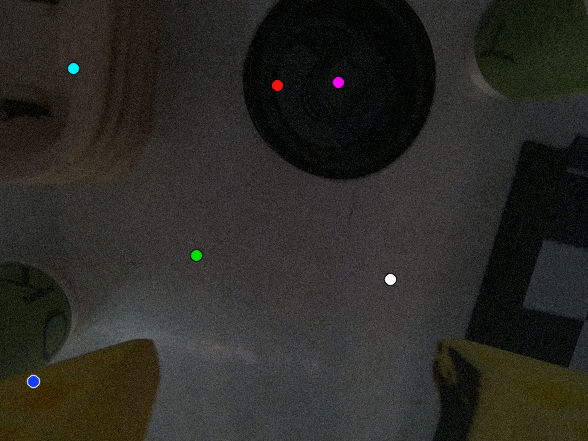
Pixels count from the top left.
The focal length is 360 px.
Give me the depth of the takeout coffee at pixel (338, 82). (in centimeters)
18.4 centimeters
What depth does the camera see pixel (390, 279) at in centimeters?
24.0 centimeters
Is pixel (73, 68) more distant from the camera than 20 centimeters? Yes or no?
no
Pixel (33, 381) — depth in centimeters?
7.1 centimeters
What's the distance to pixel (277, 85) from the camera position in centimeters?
17.8 centimeters
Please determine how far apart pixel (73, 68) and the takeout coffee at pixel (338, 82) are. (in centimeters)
11.8 centimeters
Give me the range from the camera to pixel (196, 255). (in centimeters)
22.9 centimeters
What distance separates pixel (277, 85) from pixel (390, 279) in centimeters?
14.3 centimeters
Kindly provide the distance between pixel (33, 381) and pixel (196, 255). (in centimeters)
15.9 centimeters
